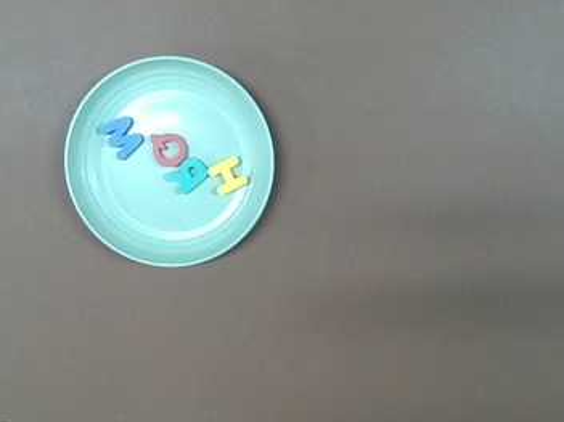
The z-distance from the camera to the spot at pixel (481, 122) is 61.9 cm.
In this image, the depth of the spot at pixel (563, 214) is roughly 63.4 cm.
Straight-line distance, the spot at pixel (323, 2) to the spot at pixel (124, 87): 20.6 cm.
The z-distance from the camera to the spot at pixel (373, 74) is 60.8 cm.
A straight line from the spot at pixel (563, 214) to the spot at pixel (32, 55) would be 54.2 cm long.
Measured from the camera, the spot at pixel (323, 2) is 59.8 cm away.
